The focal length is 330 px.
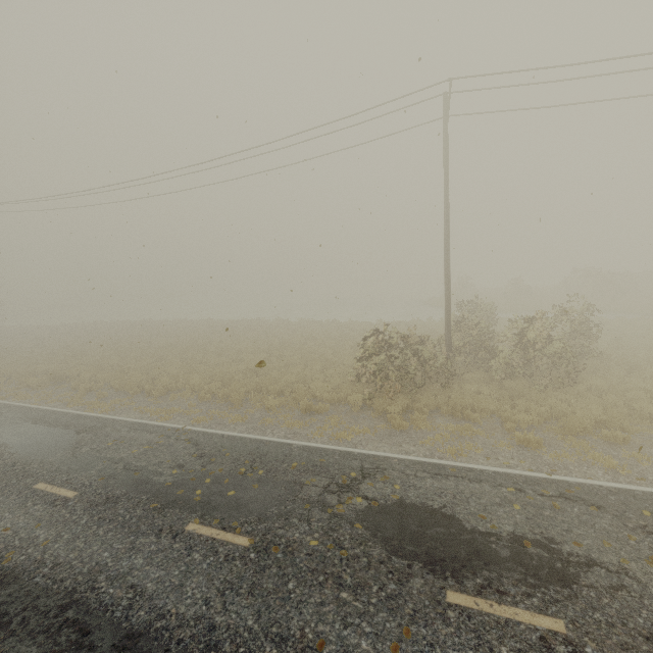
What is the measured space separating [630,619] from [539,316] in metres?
10.2

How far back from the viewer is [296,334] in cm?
2367

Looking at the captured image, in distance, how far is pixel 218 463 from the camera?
29.0 feet

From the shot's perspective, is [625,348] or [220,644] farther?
[625,348]

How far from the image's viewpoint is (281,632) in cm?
464

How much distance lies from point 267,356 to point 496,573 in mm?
15602

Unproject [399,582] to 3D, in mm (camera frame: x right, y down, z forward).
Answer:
(1163, 4073, 5203)

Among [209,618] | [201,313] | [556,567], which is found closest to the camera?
[209,618]

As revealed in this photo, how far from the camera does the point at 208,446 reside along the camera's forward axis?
982 cm

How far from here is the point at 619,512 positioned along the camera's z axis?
248 inches

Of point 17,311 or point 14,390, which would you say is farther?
point 17,311

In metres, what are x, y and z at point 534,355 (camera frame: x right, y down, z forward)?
(7.63, 1.07, 12.00)

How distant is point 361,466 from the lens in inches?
327

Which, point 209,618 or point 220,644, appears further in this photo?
point 209,618

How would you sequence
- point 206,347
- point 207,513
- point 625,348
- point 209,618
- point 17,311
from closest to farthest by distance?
point 209,618 < point 207,513 < point 625,348 < point 206,347 < point 17,311

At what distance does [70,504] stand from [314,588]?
6247 mm

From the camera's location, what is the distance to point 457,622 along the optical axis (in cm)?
457

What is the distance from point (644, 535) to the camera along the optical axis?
5.75 metres

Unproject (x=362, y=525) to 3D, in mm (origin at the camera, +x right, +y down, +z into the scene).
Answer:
(707, 3892, 6371)

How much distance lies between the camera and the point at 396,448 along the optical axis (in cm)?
930

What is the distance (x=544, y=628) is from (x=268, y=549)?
4.30 m
